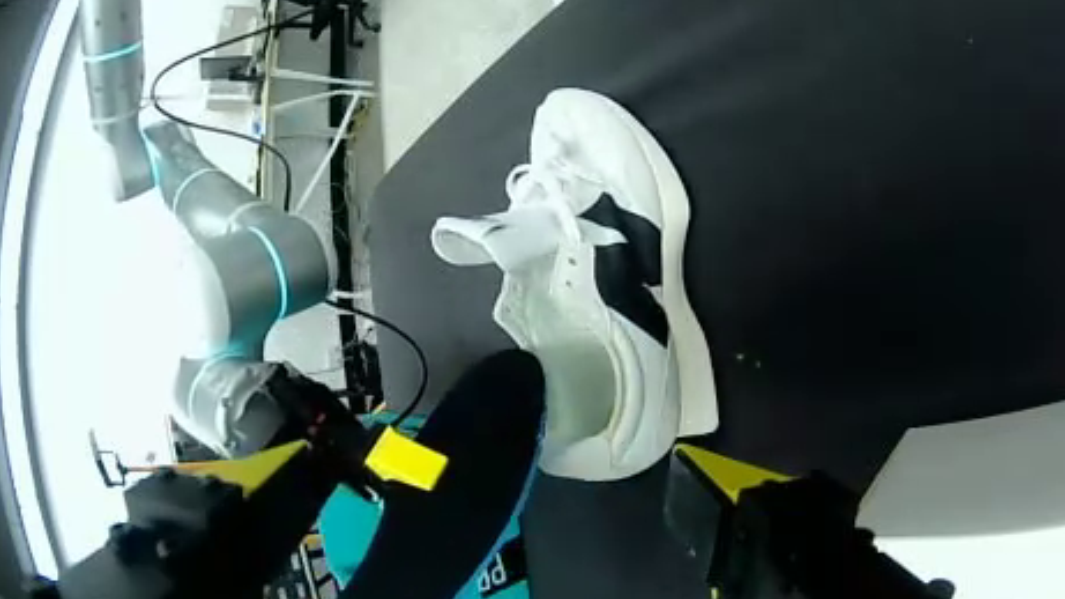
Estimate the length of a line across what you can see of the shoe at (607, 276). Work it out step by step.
Real size ≈ 13.7 cm
Endpoints: (504, 327), (682, 239)
Size in pixels = √((682 - 504)² + (327 - 239)²) = 199 px
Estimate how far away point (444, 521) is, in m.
0.22
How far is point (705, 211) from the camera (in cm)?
31.1
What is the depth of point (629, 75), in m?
0.36
